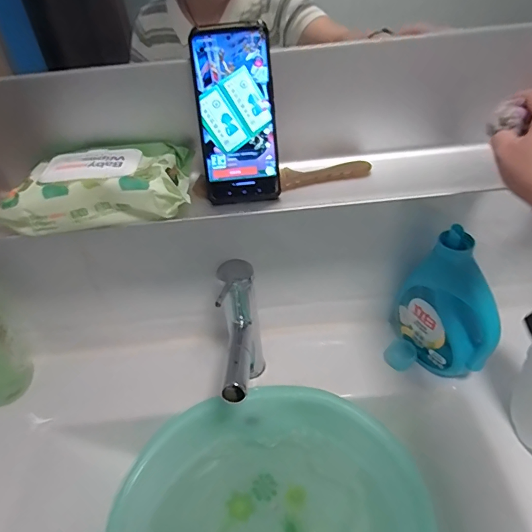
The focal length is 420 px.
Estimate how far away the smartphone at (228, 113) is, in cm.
43.8
